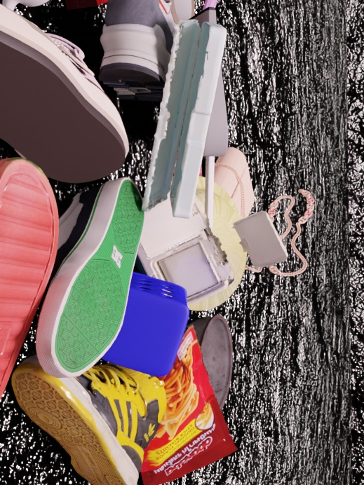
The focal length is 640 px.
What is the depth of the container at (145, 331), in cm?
69.6
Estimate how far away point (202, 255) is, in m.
0.710
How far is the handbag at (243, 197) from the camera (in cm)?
102.2
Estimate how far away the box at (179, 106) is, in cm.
66.5
